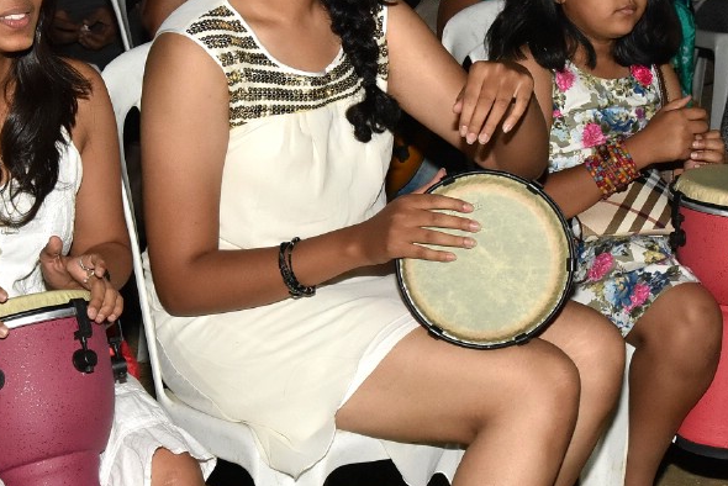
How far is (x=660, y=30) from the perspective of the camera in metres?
3.13

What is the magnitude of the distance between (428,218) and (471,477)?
16.4 inches

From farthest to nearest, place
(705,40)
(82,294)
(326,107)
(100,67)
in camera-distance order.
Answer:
(705,40)
(100,67)
(326,107)
(82,294)

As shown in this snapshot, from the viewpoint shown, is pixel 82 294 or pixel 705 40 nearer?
pixel 82 294

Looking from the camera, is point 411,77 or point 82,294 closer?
point 82,294

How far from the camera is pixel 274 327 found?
241 cm

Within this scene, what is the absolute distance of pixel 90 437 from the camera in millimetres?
2061

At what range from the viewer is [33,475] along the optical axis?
203 centimetres

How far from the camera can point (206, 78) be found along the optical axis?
239 centimetres

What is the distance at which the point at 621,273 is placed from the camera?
2808 millimetres

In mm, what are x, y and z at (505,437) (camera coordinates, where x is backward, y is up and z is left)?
(-2260, -304, -221)

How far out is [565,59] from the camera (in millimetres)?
3029

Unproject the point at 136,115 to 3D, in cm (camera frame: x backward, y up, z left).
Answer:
(-394, 35, 62)

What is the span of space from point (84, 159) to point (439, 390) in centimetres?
71

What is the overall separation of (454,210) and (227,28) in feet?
1.73

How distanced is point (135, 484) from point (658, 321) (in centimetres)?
108

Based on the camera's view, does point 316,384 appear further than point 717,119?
No

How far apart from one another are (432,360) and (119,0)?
7.21 feet

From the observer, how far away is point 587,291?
282 cm

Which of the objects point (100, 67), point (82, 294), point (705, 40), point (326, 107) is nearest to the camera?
point (82, 294)

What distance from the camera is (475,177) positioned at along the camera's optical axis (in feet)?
7.48

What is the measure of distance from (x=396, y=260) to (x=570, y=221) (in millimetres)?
780

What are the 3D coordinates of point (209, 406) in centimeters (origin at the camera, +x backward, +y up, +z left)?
(-250, -28, 26)
